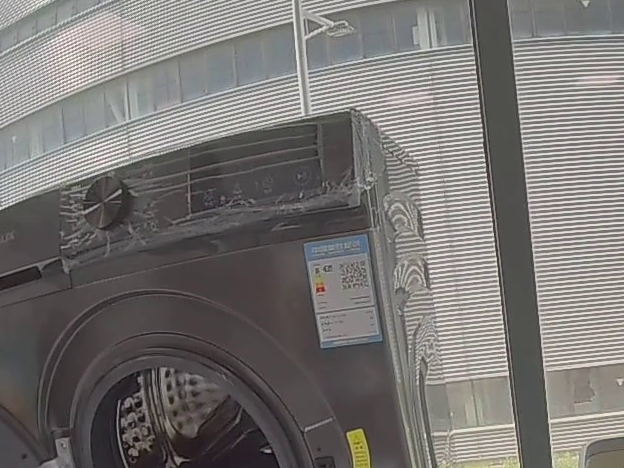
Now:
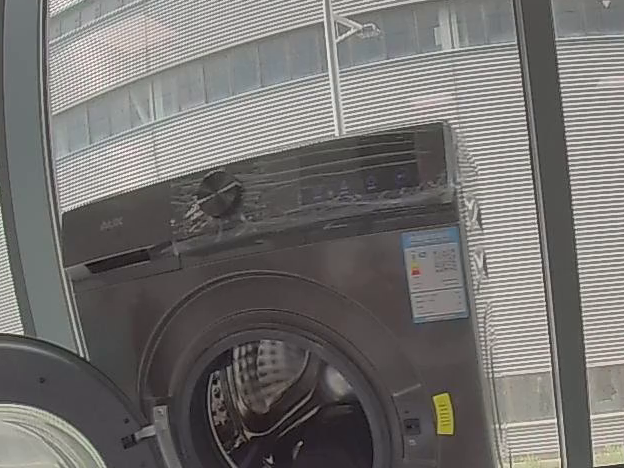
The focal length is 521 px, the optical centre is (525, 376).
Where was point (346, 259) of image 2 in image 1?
[245, 275]
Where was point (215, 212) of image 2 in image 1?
[102, 224]
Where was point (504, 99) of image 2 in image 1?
[457, 92]
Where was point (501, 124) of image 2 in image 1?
[453, 119]
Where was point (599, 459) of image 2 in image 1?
out of view
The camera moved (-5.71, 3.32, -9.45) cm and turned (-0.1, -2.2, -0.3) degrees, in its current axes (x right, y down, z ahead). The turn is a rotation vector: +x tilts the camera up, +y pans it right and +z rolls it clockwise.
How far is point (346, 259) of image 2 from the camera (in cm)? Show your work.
Match in image 1: (245, 275)
Lens distortion: too large to triangulate
Depth ~ 60.0 cm
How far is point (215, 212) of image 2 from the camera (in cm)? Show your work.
Match in image 1: (102, 224)
Lens distortion: too large to triangulate
Depth ~ 57.2 cm
